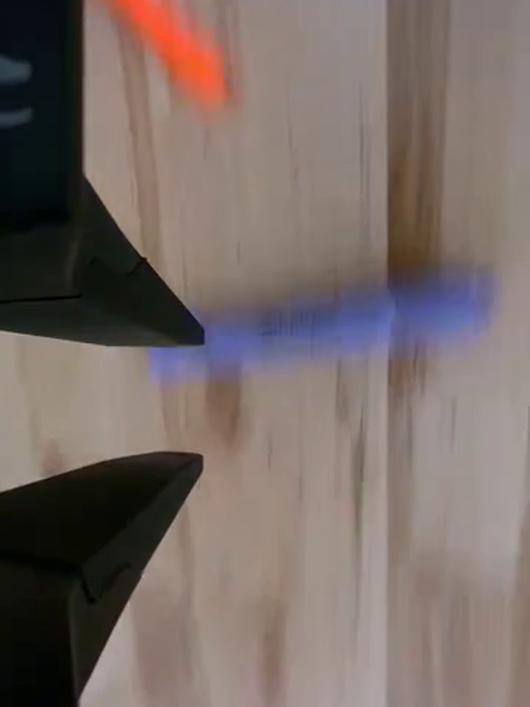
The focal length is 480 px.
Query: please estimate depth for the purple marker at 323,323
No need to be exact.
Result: 7 inches
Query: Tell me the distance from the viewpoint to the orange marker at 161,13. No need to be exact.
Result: 7 inches
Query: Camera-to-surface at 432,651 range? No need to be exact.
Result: 8 inches
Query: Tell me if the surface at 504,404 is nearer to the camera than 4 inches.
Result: No
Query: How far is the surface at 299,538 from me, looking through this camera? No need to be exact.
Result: 8 inches
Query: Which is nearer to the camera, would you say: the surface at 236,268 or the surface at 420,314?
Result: The surface at 420,314
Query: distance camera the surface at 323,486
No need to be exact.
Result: 8 inches
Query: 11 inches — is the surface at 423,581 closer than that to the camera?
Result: Yes
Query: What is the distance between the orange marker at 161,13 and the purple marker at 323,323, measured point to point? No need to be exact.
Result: 5 inches
